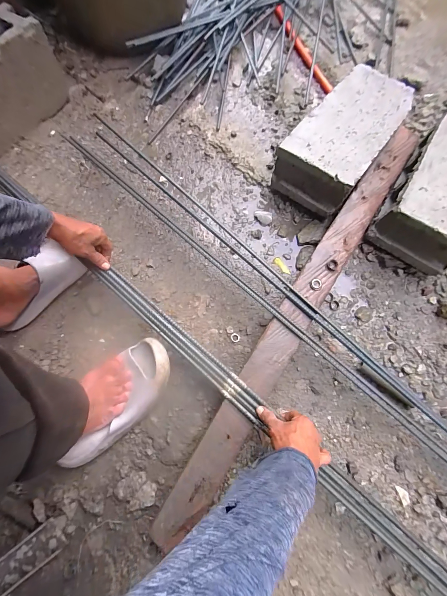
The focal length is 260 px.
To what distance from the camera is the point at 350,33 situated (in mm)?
864

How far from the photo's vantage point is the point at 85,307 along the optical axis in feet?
2.051

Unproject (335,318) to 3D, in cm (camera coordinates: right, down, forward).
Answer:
(27.3, 4.9, 63.1)

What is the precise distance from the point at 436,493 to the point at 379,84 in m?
0.940

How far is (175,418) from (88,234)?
0.404m

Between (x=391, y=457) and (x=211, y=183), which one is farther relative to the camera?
(x=211, y=183)

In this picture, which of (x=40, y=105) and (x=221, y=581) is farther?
(x=40, y=105)

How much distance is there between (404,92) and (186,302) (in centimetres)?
74.8

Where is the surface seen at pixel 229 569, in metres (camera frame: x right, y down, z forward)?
(0.005, 0.255, 0.244)

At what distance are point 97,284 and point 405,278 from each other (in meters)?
0.766

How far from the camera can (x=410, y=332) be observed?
612 millimetres

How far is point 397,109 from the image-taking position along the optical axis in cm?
62.2

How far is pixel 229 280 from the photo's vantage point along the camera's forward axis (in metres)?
0.661

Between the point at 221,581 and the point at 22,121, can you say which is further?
the point at 22,121

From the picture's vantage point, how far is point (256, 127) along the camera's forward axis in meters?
0.791

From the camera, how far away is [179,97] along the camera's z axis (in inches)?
33.00

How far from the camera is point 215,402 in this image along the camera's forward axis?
556mm

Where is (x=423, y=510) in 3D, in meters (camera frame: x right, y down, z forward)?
(0.393, 0.419, 0.511)

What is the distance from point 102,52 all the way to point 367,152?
37.08 inches

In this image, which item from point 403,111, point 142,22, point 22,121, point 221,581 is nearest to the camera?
point 221,581

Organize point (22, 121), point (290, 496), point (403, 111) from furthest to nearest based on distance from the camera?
point (22, 121) → point (403, 111) → point (290, 496)

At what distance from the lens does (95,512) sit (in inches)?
19.23

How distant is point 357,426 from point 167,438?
401 mm
